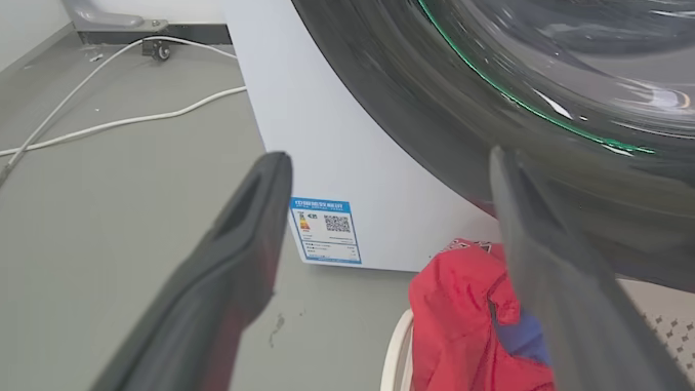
The point at (97, 81) and the point at (173, 127) differ in depth, and the closer of them is the point at (173, 127).
Of the point at (337, 203) and the point at (201, 170), the camera is closer to the point at (337, 203).
The Euclidean distance from the point at (383, 91) to the point at (68, 374) measures 50.6 centimeters.
The point at (383, 91) appears at a camera distance of 37.5 centimeters.
